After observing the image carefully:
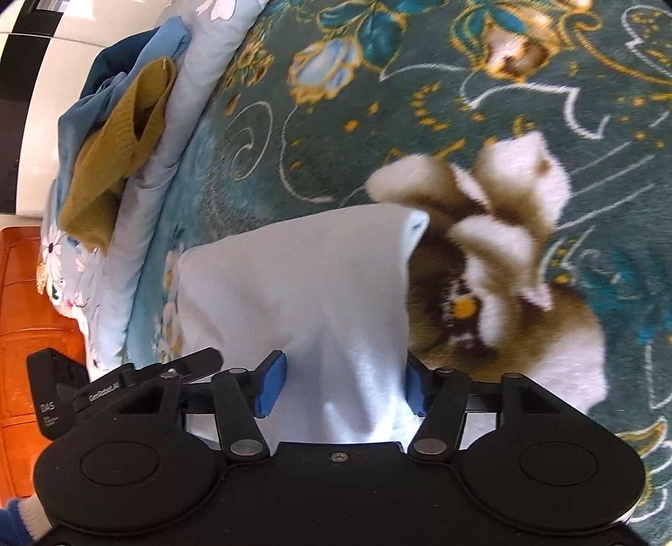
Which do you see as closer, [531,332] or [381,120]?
[531,332]

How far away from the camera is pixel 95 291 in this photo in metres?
0.603

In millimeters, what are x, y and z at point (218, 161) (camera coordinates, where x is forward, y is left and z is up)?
(300, 132, 130)

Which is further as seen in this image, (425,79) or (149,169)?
(149,169)

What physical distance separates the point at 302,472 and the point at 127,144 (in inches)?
16.48

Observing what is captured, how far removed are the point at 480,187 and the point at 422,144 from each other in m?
0.041

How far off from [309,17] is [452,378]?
1.030ft

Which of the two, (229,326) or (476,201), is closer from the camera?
(476,201)

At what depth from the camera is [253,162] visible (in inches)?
10.00

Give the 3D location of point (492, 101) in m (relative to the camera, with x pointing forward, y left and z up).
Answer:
(0.125, -0.075, 0.091)

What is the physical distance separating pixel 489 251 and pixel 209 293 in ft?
0.527

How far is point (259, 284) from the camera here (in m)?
0.165

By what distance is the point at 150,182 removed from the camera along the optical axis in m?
0.374

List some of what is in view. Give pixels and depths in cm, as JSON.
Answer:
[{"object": "mustard cloth", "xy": [122, 139], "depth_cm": 29.2}, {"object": "pale flowered quilt", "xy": [168, 177], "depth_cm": 38.0}]

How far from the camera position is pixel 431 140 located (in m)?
0.148

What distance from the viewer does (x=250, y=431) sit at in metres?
0.062

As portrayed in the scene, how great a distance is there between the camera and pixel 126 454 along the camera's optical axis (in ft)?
0.148

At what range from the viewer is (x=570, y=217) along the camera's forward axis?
0.105 m
